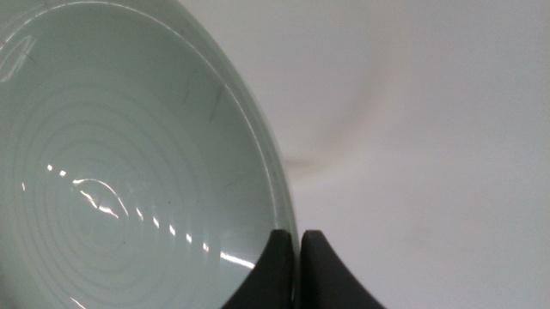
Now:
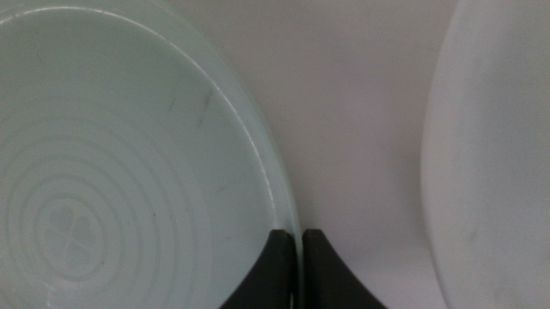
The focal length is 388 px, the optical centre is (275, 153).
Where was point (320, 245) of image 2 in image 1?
on the gripper
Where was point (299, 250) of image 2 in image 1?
on the gripper
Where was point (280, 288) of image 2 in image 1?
on the gripper
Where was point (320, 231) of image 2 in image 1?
on the gripper
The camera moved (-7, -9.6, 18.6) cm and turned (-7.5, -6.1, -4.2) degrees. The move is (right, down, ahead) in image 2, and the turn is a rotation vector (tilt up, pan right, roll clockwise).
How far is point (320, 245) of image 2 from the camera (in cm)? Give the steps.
In image 1: it moves with the camera, so can't triangulate
Depth ≈ 10.3 cm
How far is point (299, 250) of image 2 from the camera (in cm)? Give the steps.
In image 1: it moves with the camera, so can't triangulate
Depth ≈ 12.7 cm
